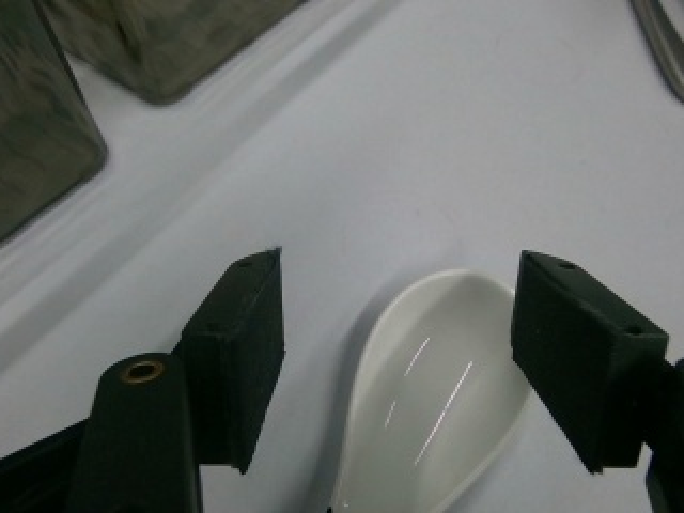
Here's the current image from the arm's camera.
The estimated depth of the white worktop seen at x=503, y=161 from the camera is one hundred sixty-eight millimetres.
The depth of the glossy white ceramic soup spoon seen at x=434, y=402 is one hundred seven millimetres.
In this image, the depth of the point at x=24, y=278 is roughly one hundred thirty-three millimetres.
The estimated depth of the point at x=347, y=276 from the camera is one hundred forty-one millimetres.
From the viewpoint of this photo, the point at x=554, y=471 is one hundred eighteen millimetres away.
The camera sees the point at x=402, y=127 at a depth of one hundred seventy-three millimetres.
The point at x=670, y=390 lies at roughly sixty-one millimetres from the camera.
